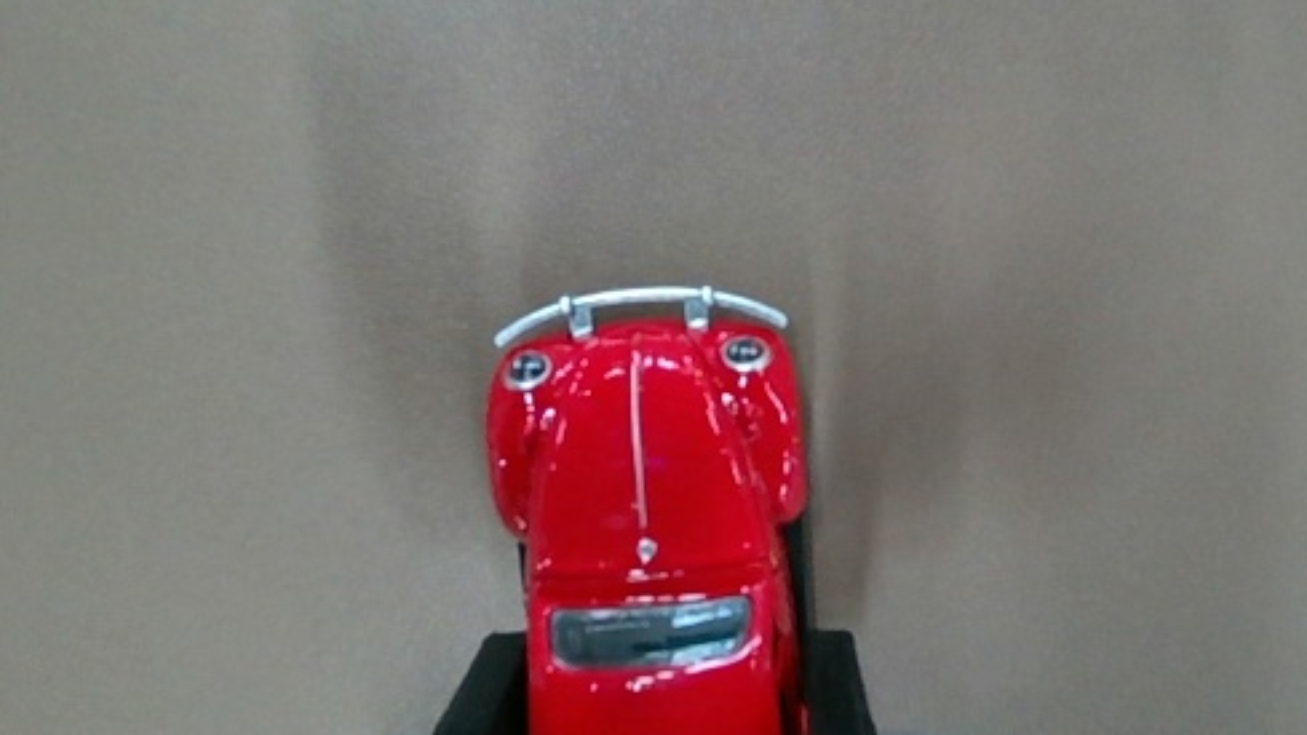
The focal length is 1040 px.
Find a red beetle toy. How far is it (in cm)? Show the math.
Pixel: (648, 445)
Edges: (530, 622), (793, 599)
Size in the image = √((793 − 530)² + (622 − 599)²) = 264 px
Physical size ≈ 3.6 cm
Distance = focal length × physical size / size in the image = 1040 × 3.6 / 264 = 14.2 cm
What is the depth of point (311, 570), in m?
0.166
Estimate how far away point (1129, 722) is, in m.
0.172
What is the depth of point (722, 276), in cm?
16.2
